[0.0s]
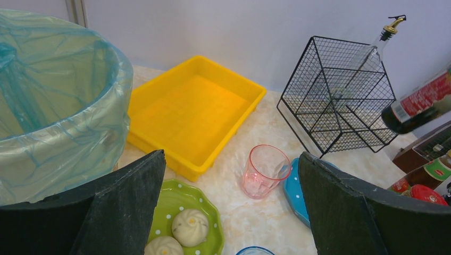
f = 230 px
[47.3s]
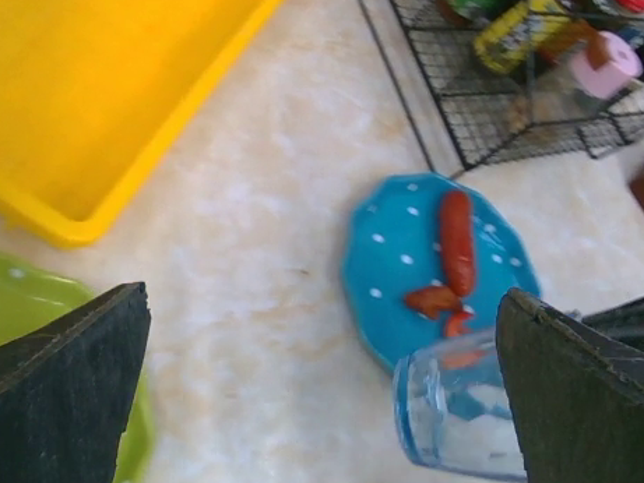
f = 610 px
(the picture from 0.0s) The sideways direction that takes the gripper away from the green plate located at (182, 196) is right.
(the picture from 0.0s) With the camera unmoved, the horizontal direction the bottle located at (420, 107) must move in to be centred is left.
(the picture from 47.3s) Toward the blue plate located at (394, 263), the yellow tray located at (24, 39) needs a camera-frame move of 26.7 centimeters to the right, 16.0 centimeters down and 6.6 centimeters forward.
